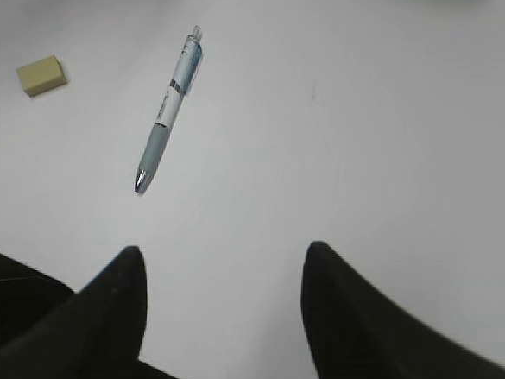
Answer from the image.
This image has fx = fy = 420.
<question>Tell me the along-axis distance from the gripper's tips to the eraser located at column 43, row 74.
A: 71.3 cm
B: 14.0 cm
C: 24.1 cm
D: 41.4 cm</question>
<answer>C</answer>
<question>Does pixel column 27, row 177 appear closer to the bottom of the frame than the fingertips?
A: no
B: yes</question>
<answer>A</answer>
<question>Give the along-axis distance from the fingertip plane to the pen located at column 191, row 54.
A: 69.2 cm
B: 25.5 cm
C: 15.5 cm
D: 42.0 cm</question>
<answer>B</answer>
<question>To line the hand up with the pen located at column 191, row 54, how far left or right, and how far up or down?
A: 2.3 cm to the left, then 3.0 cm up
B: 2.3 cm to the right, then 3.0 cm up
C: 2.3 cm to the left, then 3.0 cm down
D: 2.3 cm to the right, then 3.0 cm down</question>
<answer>A</answer>
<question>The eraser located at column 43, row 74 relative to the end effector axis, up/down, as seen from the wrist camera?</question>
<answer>1.6 cm up</answer>
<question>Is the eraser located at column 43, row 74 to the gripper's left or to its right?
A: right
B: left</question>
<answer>B</answer>
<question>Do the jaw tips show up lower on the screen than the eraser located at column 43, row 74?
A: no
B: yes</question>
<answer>B</answer>
